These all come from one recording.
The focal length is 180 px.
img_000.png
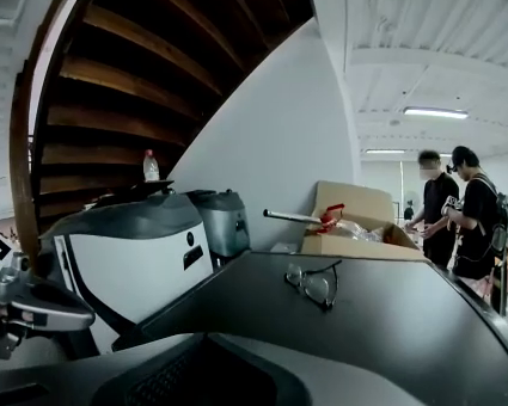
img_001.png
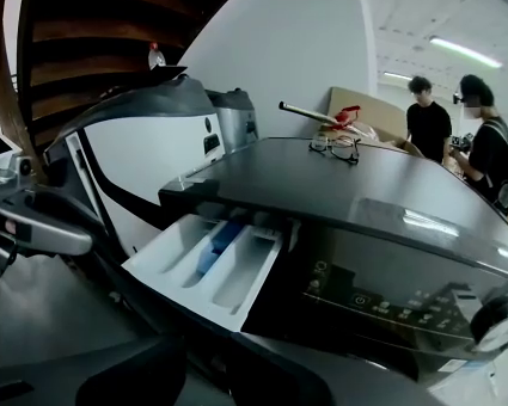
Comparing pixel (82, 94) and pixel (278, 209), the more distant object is pixel (82, 94).
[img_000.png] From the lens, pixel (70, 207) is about one hundred seven centimetres away.
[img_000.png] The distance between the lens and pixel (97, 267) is thirty-five centimetres.
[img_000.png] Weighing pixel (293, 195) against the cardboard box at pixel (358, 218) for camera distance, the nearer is the cardboard box at pixel (358, 218).
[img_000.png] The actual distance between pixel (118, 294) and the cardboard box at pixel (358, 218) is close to one hundred forty-two centimetres.
